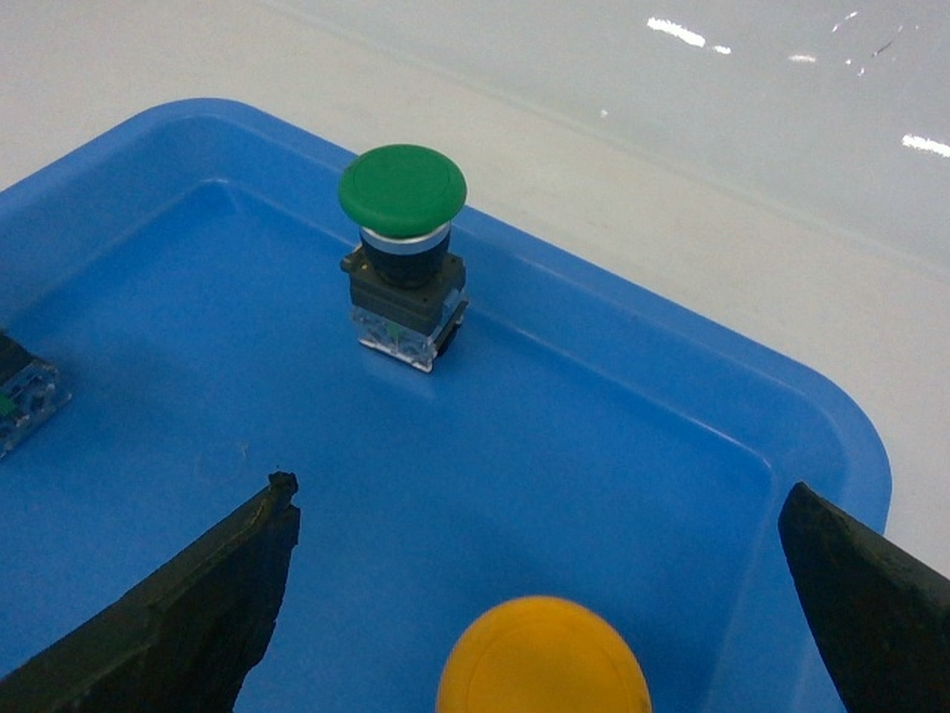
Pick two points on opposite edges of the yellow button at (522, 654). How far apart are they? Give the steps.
True size ≈ 3.3 cm
Edges: (450, 654), (633, 654)
Size in pixels = 633 - 450 = 183 px
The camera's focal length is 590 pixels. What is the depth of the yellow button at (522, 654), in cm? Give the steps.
Distance from the camera = focal length × true size / size in pixels = 590 × 3.3 / 183 = 10.6 cm
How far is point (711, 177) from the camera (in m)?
0.32
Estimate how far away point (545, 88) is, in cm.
34.1
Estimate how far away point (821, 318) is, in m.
0.26
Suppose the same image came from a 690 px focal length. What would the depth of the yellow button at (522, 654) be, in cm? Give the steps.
Distance from the camera = focal length × true size / size in pixels = 690 × 3.3 / 183 = 12.4 cm
